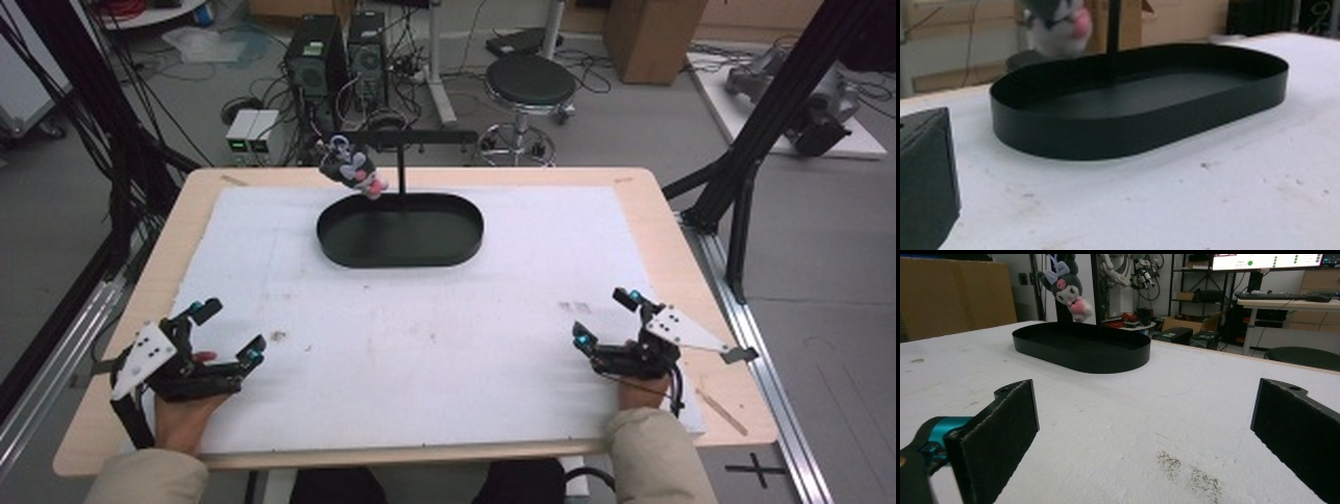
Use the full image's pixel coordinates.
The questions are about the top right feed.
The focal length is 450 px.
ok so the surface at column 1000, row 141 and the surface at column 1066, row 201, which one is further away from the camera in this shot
the surface at column 1000, row 141
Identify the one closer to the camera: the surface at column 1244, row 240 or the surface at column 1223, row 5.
the surface at column 1244, row 240
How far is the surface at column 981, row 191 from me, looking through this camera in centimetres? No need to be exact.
around 26 centimetres
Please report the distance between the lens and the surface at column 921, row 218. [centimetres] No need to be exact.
around 8 centimetres
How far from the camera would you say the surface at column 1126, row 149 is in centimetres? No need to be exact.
around 31 centimetres
